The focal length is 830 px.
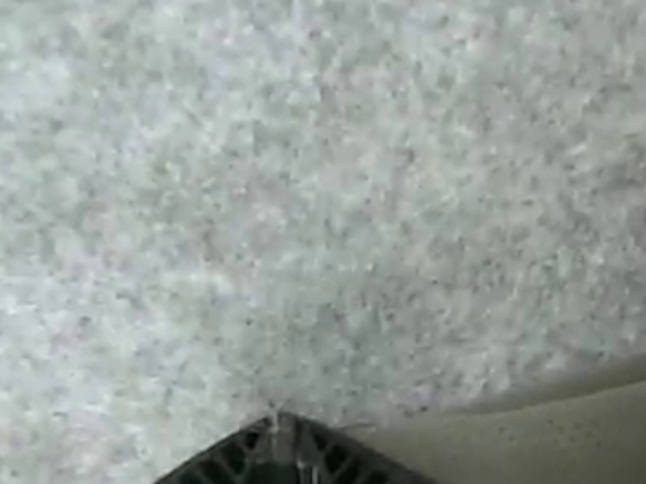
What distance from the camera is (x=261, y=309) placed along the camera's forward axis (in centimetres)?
11.3

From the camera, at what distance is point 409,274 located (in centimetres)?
11.3

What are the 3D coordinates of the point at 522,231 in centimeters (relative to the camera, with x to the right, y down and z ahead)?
(2.7, -0.1, 11.2)

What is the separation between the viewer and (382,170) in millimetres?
111

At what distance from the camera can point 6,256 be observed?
0.112 m

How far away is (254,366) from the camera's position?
114mm

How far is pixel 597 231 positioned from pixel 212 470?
0.061 meters

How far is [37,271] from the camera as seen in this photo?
112 millimetres

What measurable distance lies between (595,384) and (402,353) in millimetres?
27

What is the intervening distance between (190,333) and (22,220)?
1.05 inches

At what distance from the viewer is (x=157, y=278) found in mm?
112

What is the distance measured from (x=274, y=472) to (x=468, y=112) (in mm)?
54

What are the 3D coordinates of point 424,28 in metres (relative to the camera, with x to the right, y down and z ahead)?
(0.013, -0.028, 0.110)

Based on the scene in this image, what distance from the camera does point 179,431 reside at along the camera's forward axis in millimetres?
114

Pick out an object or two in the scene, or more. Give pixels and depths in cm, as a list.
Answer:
- grey desk [223,103]: 11.0 cm
